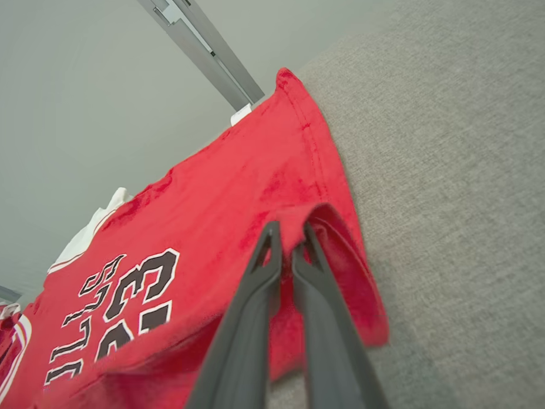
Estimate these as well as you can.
| depth at the point at (x=460, y=364) | 9.4 centimeters |
| relative depth the point at (x=16, y=38) wrt the point at (x=503, y=170) | 38.3 centimeters |
| nearer item, the point at (x=540, y=89) vs the point at (x=427, y=43) | The point at (x=540, y=89) |
